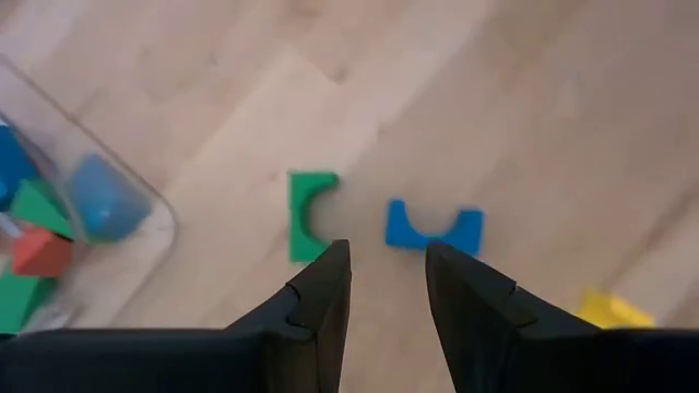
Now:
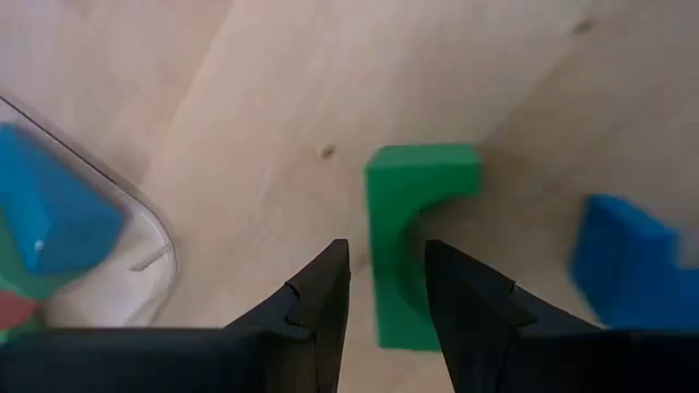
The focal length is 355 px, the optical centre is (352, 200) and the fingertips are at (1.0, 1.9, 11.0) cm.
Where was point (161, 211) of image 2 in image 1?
[174, 206]
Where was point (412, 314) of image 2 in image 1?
[305, 241]
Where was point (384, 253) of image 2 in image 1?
[295, 218]
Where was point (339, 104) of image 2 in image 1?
[289, 155]
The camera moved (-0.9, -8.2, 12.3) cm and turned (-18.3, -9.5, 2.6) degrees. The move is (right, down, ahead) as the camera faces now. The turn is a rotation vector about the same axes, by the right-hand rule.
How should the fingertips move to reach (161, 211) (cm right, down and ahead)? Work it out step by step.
In image 1: (174, 206)
Lens distortion: small
With the camera's turn undone = (174, 206) rotated by (18.3, 9.5, -2.6) degrees = (235, 99)
Parallax in y = 99 - 211 = -112 px
Pixels from centre = 99 - 200 = -101 px
Depth = (focal length * move down - pixels from centre * move ahead) / parallax = (355 * (-8.2) - (-101) * 12.3) / (-112) = (-2911 - (-1242.3)) / (-112) = -1668.7 / (-112) = 14.9 cm
Right of the camera = (x - centre x) * depth / focal length = (161 - 352) * 14.9 / 355 = -8.0 cm
Down from the camera = (y - centre y) * depth / focal length = (211 - 200) * 14.9 / 355 = 0.5 cm
From the fingertips = (right, down, depth) - fingertips = (-8.0, 0.5, 14.9) - (1.0, 1.9, 11.0) = (-9.0, -1.4, 3.9) cm
If I closed now, would that point be between the fingertips? no
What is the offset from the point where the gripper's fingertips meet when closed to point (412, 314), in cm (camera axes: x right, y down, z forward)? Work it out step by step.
In image 1: (305, 241)
Lens distortion: small
With the camera's turn undone = (305, 241) rotated by (18.3, 9.5, -2.6) degrees = (364, 127)
Parallax in y = 127 - 314 = -187 px
Pixels from centre = 127 - 200 = -73 px
Depth = (focal length * move down - pixels from centre * move ahead) / parallax = (355 * (-8.2) - (-73) * 12.3) / (-187) = (-2911 - (-897.9)) / (-187) = -2013.1 / (-187) = 10.8 cm
Right of the camera = (x - centre x) * depth / focal length = (412 - 352) * 10.8 / 355 = 1.8 cm
Down from the camera = (y - centre y) * depth / focal length = (314 - 200) * 10.8 / 355 = 3.5 cm
From the fingertips = (right, down, depth) - fingertips = (1.8, 3.5, 10.8) - (1.0, 1.9, 11.0) = (0.8, 1.6, -0.2) cm
If I closed now, would that point be between the fingertips? maybe
